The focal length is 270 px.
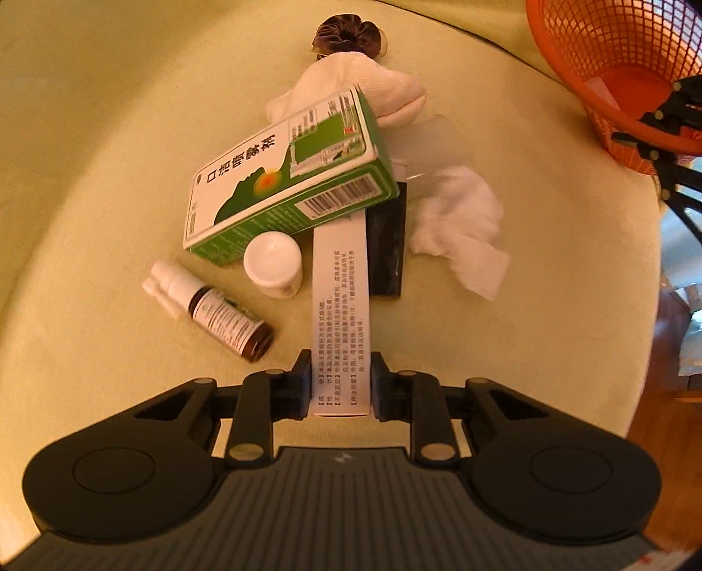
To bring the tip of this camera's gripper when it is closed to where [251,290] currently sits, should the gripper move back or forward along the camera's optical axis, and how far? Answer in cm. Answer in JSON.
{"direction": "forward", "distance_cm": 3.3}

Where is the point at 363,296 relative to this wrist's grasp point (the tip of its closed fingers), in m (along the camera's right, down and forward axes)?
(0.005, -0.031, 0.000)

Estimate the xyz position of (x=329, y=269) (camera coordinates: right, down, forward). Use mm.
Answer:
(-11, -9, 134)

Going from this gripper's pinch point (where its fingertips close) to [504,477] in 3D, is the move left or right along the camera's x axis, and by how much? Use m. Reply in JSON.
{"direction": "right", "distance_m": 0.034}

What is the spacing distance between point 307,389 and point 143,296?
14.6 centimetres

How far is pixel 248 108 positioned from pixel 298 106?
0.08m

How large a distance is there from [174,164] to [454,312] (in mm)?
241

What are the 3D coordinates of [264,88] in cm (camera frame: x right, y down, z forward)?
(-7.7, -17.5, 19.0)

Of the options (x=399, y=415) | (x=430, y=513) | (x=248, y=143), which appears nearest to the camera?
(x=430, y=513)

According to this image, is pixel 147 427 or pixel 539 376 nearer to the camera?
pixel 147 427

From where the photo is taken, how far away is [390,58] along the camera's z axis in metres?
0.20

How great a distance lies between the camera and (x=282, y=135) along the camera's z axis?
0.12 metres

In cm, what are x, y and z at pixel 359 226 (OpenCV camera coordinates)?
(0.4, -3.1, 13.7)

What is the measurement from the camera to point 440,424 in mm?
67

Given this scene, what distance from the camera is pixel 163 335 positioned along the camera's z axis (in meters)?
0.16

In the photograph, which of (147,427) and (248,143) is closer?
(147,427)

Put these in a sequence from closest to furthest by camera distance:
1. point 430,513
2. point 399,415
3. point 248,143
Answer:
point 430,513
point 399,415
point 248,143

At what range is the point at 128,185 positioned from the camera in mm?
172

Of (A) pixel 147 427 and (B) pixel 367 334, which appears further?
(B) pixel 367 334

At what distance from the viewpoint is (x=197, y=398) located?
0.251 feet

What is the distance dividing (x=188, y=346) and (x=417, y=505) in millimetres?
167

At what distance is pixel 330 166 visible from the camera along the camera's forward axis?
4.35 inches

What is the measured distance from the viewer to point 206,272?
0.540 ft

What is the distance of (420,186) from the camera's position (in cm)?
16.8

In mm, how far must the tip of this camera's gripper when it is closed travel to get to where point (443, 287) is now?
81

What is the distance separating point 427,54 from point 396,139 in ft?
0.50

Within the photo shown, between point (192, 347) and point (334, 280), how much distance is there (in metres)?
0.11
